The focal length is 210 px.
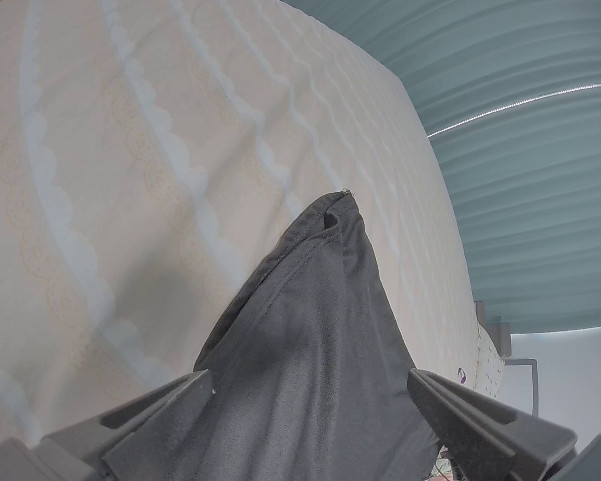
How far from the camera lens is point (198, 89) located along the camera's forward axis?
0.150m

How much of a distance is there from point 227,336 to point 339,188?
0.636 feet

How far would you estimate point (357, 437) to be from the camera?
0.557 ft

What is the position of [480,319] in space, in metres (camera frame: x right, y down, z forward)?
(1.372, 0.557, 1.248)

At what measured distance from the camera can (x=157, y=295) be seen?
103 mm

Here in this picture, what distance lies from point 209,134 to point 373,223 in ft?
0.717

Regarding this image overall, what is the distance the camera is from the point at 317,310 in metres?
0.170

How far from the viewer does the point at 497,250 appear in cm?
116.9

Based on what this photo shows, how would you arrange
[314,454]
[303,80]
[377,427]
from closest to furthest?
1. [314,454]
2. [377,427]
3. [303,80]

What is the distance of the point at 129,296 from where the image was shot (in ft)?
0.304

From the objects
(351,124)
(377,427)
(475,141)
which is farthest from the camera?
(475,141)

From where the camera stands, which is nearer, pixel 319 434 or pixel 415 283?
pixel 319 434

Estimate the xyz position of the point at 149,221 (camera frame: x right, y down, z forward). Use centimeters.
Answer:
(-8.6, -1.3, 10.8)

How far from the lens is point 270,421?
12.0 centimetres

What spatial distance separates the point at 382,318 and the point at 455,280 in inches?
25.74

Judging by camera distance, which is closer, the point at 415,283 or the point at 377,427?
the point at 377,427

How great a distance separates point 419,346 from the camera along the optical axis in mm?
325

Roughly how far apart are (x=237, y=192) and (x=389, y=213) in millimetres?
253

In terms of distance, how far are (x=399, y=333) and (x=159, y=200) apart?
0.985ft

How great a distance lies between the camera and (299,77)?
0.255m

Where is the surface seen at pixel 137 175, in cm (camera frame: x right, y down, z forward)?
(-9.6, -4.1, 10.9)

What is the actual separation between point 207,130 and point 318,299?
0.520ft

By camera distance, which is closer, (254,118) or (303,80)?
(254,118)
